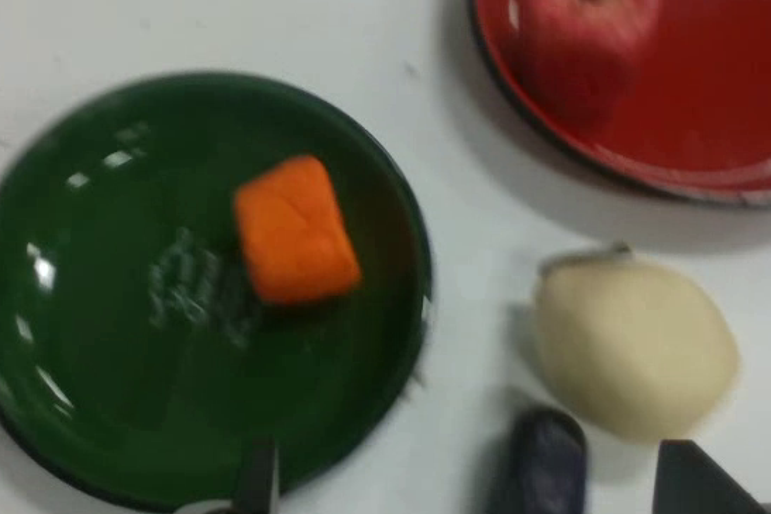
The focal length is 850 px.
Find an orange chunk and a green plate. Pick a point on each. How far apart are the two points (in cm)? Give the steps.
Orange chunk: at (296, 245), depth ≈ 38.2 cm
Green plate: at (130, 358), depth ≈ 41.9 cm
Difference across the image ≈ 9.8 cm
Depth difference = 41.9 - 38.2 = 3.7 cm
Distance = sqrt(difference across the image^2 + depth difference^2) = sqrt(9.8^2 + 3.7^2) = 10.5 cm
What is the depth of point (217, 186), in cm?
44.8
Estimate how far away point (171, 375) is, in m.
0.42
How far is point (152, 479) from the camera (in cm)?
39.1
